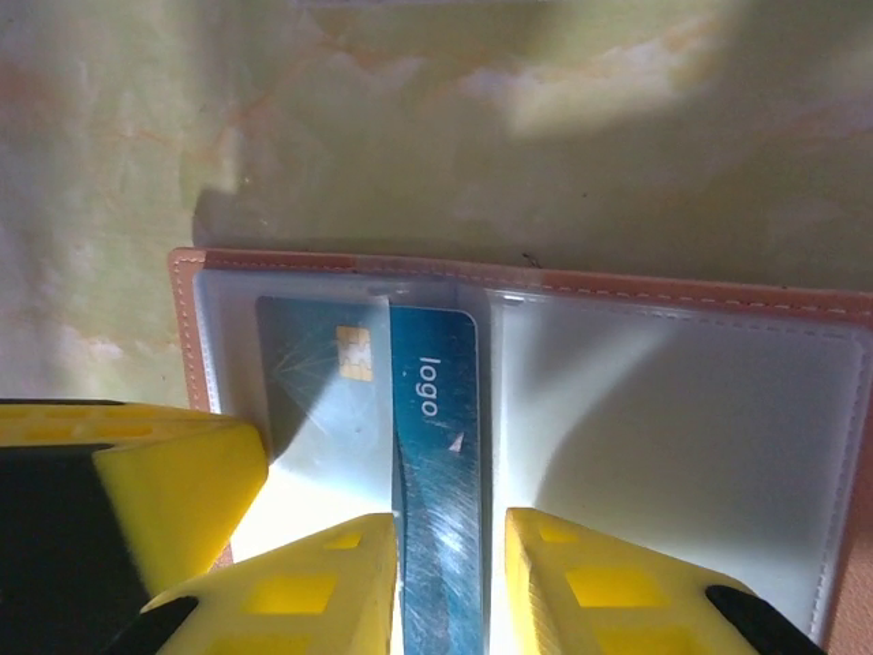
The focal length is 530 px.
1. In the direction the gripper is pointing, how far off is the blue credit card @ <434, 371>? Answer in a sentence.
Only counting the approach direction, the blue credit card @ <434, 371> is forward of the fingertip plane by 0.019 m.
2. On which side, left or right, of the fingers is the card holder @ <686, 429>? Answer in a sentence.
Measured against the claw, the card holder @ <686, 429> lies right.
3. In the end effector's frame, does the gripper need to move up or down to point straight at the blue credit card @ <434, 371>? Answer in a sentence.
To aim directly at the blue credit card @ <434, 371>, the end effector must shift, in its own frame, up.
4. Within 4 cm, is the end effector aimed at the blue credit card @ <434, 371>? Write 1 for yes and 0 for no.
1
